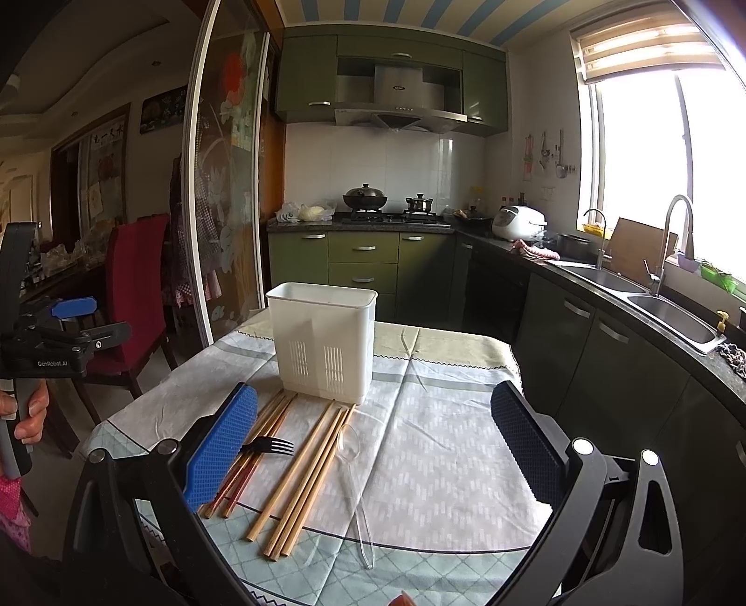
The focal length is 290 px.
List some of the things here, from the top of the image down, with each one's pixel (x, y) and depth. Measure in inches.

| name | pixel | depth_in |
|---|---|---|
| range hood | [402, 100] | 66.3 |
| black wok | [365, 197] | 73.9 |
| white rice cooker | [512, 223] | 56.4 |
| red chair | [133, 260] | 32.2 |
| white plastic container | [323, 335] | 14.2 |
| clear plastic spoon | [348, 440] | 13.3 |
| black fork | [262, 444] | 11.8 |
| wooden chopstick | [243, 479] | 10.2 |
| wooden chopstick | [208, 510] | 8.2 |
| wooden chopstick | [258, 525] | 8.1 |
| wooden chopstick | [292, 540] | 7.8 |
| wooden chopstick | [273, 541] | 7.6 |

